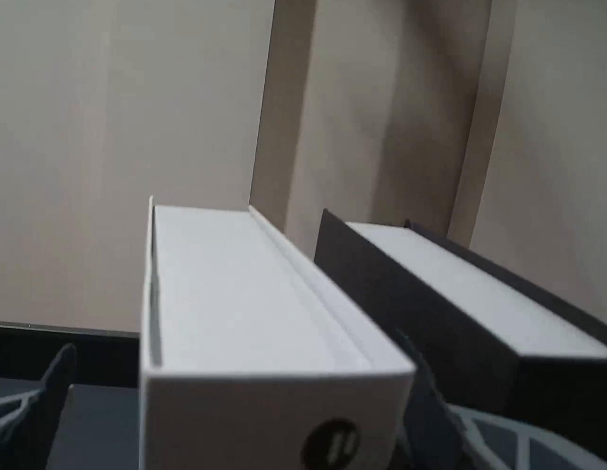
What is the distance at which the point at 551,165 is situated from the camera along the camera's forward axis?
166.2 cm

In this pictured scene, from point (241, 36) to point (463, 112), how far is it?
2.855 ft

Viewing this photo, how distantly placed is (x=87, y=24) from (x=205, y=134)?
59.3 cm

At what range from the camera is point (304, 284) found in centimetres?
12.5

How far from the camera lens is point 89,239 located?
1645 mm

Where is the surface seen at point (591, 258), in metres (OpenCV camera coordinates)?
(1.097, 0.082, 1.774)

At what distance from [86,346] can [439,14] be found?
5.609 ft

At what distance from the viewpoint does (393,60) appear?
1.693 meters

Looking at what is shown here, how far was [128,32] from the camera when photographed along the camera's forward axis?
1347mm

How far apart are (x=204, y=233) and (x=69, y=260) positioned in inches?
67.59

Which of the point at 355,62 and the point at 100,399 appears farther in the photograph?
the point at 355,62

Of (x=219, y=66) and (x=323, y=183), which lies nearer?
(x=219, y=66)

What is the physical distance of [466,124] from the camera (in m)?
1.782

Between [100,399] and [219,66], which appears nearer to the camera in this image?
[100,399]

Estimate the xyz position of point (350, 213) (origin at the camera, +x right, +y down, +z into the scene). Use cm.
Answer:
(18.3, -8.3, 179.0)

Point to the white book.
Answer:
(259,453)

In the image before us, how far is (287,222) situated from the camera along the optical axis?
5.767 feet

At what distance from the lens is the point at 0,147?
152.1cm
